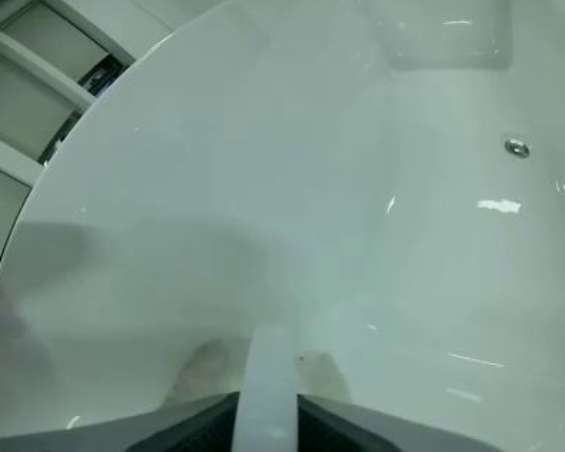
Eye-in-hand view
Comparing how far the spot at (421, 345) and the spot at (459, 206) are from the camera, the farther is the spot at (459, 206).
Comparing how far the spot at (344, 266) and the spot at (335, 424) are from the camera, the farther is the spot at (344, 266).
The distance separating the spot at (442, 301) and the spot at (421, 345) is roughly 86 mm.
Straight-line distance, the spot at (344, 266) to the spot at (459, 206): 284 mm.
The camera is separated from the spot at (442, 301) by 307 mm.
The photo places the spot at (338, 262) at a depth of 339 mm.
The range from the camera to the spot at (411, 303) is 326 mm.
Measured in 3D, the distance from the spot at (338, 262) to the spot at (335, 424) is 290 mm.
